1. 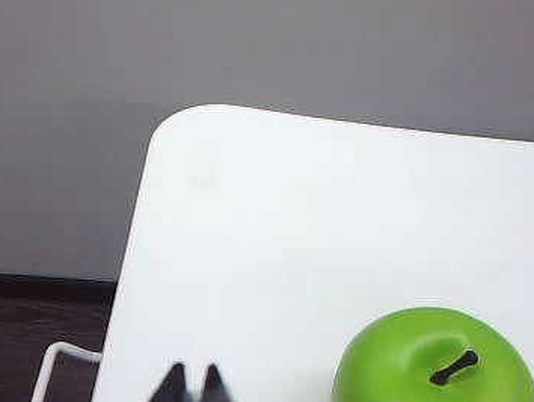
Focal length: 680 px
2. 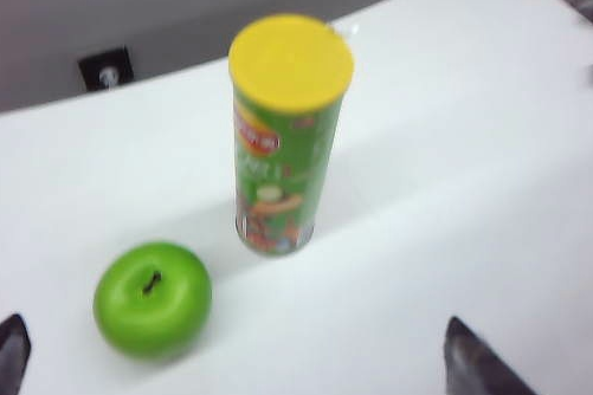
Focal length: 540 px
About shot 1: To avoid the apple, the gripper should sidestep left.
